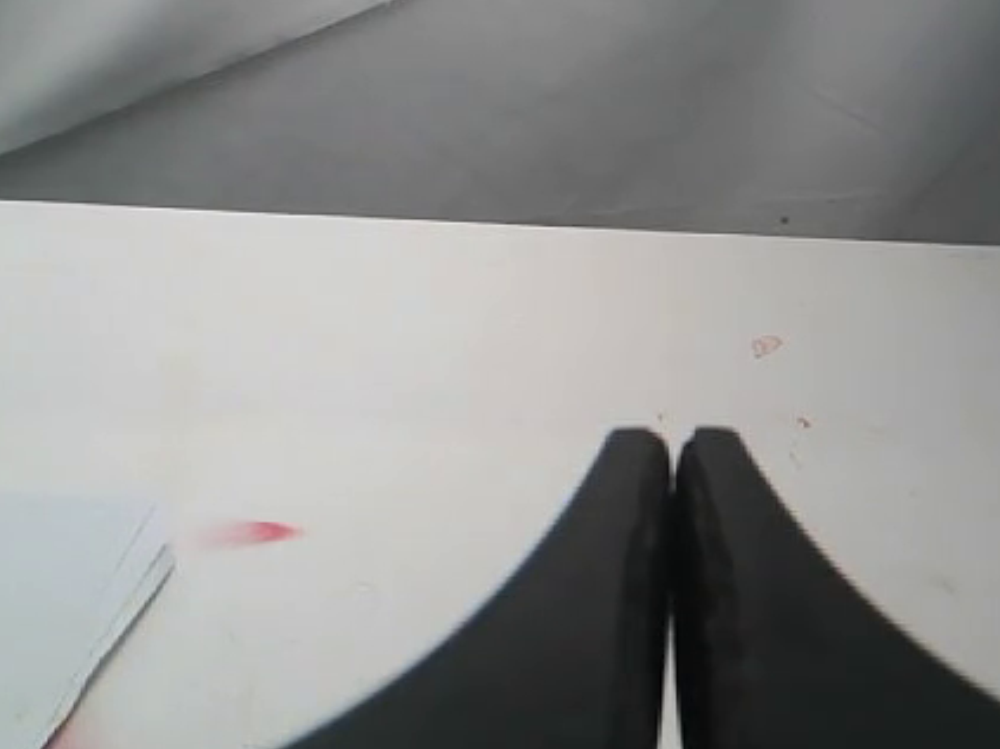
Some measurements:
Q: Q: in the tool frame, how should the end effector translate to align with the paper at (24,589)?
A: Left: 21.1 cm, down: 17.2 cm.
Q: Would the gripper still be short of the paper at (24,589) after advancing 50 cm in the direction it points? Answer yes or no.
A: No.
